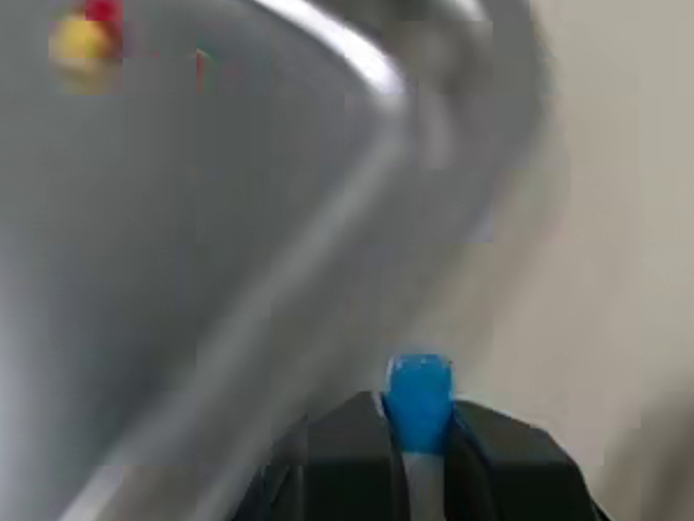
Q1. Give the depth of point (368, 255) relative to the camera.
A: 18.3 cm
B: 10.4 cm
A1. A: 18.3 cm

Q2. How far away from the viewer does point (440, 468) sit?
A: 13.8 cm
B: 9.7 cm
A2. B: 9.7 cm

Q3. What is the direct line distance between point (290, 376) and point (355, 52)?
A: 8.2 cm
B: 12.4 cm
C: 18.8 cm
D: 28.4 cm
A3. A: 8.2 cm

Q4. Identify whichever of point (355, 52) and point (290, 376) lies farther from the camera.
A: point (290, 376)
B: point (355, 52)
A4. B: point (355, 52)

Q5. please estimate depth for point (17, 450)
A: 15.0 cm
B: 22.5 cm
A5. A: 15.0 cm

